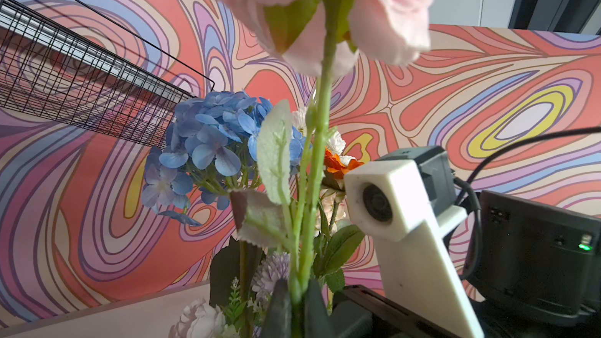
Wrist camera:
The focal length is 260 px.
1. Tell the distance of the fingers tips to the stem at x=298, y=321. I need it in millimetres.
approx. 19 mm
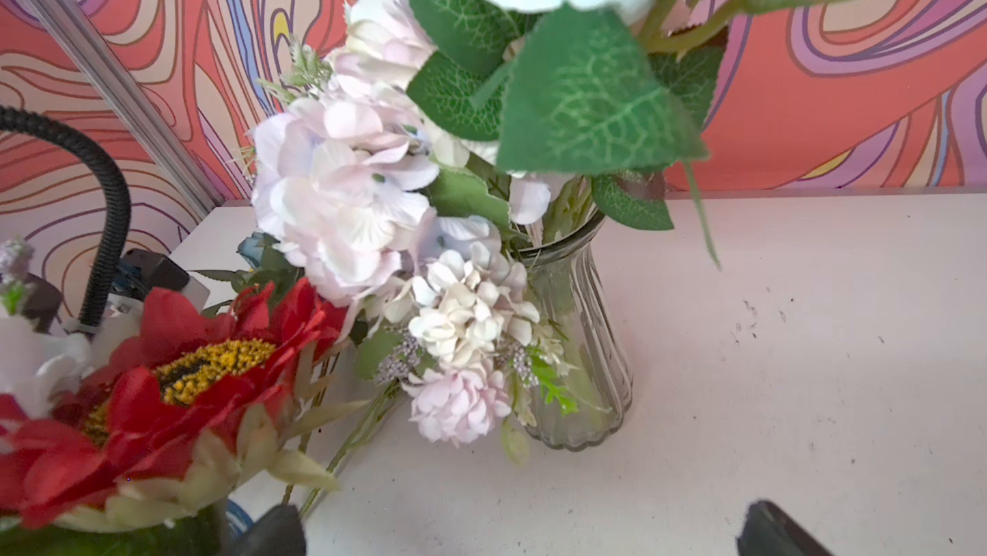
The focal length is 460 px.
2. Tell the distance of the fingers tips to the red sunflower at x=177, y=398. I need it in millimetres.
approx. 99 mm
